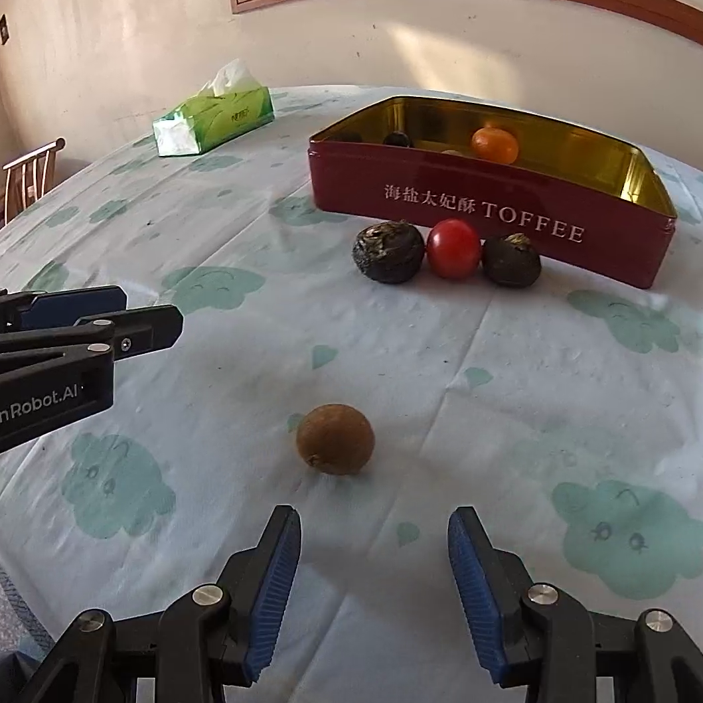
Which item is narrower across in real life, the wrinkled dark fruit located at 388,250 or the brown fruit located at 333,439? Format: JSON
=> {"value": "brown fruit"}
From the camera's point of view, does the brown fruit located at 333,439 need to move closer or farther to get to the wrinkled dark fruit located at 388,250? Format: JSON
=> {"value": "farther"}
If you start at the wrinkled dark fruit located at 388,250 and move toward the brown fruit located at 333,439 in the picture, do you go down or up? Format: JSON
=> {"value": "down"}
